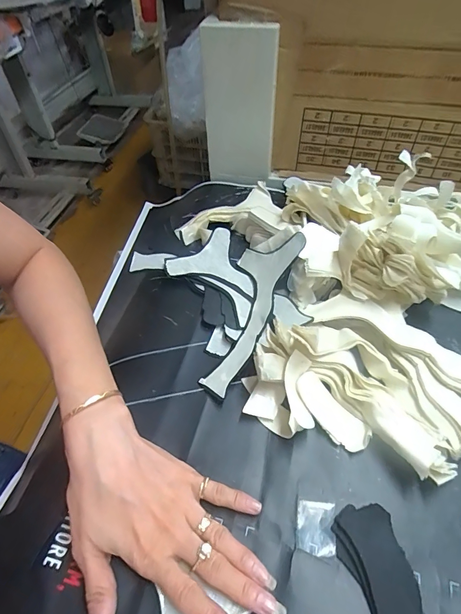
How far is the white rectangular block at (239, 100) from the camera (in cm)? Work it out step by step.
Edge pixels: (239, 21), (230, 181)
Actual span ≈ 23.1 cm
Apparent span = sqrt((239 - 230)^2 + (181 - 21)^2) = 160 px
Focal length ≈ 370 px
Distance from the camera = focal length * actual span / apparent span = 370 * 23.1 / 160 = 53.4 cm
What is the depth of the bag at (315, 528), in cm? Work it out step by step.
Edge pixels: (315, 501), (315, 556)
Actual span ≈ 4.1 cm
Apparent span = 556 - 501 = 55 px
Distance from the camera = focal length * actual span / apparent span = 370 * 4.1 / 55 = 27.6 cm
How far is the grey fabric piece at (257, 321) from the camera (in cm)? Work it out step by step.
Edge pixels: (296, 232), (216, 397)
Actual span ≈ 18.5 cm
Apparent span = sqrt((296 - 216)^2 + (397 - 232)^2) = 183 px
Distance from the camera = focal length * actual span / apparent span = 370 * 18.5 / 183 = 37.4 cm
